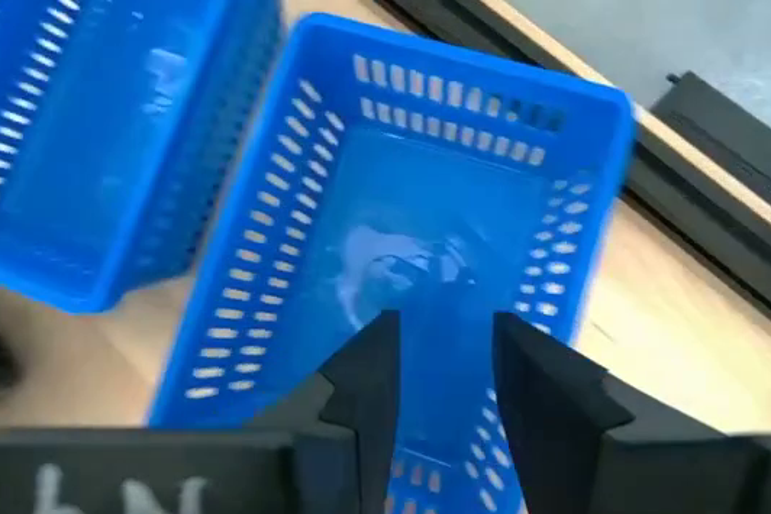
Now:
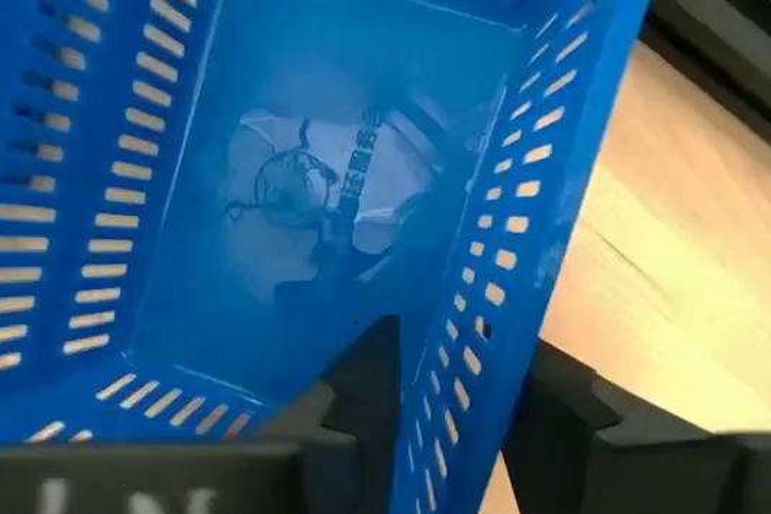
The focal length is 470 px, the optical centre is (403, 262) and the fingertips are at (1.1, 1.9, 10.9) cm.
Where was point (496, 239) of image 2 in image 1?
[534, 318]
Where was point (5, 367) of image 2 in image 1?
[208, 394]
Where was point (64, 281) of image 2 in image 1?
[241, 339]
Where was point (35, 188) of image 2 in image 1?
[241, 278]
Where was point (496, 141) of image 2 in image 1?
[523, 257]
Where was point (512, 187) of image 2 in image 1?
[543, 287]
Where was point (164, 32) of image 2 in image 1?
[320, 164]
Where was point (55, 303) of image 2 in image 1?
[235, 354]
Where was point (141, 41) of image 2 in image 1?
[309, 170]
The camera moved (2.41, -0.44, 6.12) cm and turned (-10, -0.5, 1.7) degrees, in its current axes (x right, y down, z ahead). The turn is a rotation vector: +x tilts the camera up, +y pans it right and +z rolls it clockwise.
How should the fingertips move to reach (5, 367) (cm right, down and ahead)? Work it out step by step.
Match in image 1: (208, 394)
Lens distortion: small
Without the rotation = (208, 394) rotated by (10, 0.5, -1.7) degrees = (222, 314)
Parallax in x = 222 − 5 = 217 px
Pixels from centre = 222 − 403 = -181 px
Depth = (focal length × move right − pixels from centre × move ahead) ÷ parallax = (470 × 2.41 − (-181) × 6.12) ÷ 217 = (1132.7 − (-1107.72)) ÷ 217 = 2240.42 ÷ 217 = 10.3 cm
Right of the camera ≈ -8.9 cm
Down from the camera ≈ 2.3 cm
Offset = (right, down, depth) − fingertips = (-8.9, 2.3, 10.3) − (1.1, 1.9, 10.9) = (-10.0, 0.4, -0.6) cm
If I closed now, would that point be between the fingertips? no
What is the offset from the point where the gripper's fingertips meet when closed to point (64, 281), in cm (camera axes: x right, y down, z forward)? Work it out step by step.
Match in image 1: (241, 339)
Lens distortion: small
Without the rotation = (241, 339) rotated by (10, 0.5, -1.7) degrees = (249, 261)
Parallax in x = 249 − 64 = 185 px
Pixels from centre = 249 − 403 = -154 px
Depth = (focal length × move right − pixels from centre × move ahead) ÷ parallax = (470 × 2.41 − (-154) × 6.12) ÷ 185 = (1132.7 − (-942.48)) ÷ 185 = 2075.18 ÷ 185 = 11.2 cm
Right of the camera = (x − centre x) × depth ÷ focal length = (64 − 403) × 11.2 ÷ 470 = -8.1 cm
Down from the camera = (y − centre y) × depth ÷ focal length = (281 − 262) × 11.2 ÷ 470 = 0.5 cm
Offset = (right, down, depth) − fingertips = (-8.1, 0.5, 11.2) − (1.1, 1.9, 10.9) = (-9.2, -1.4, 0.3) cm
If I closed now, would that point be between the fingertips? no
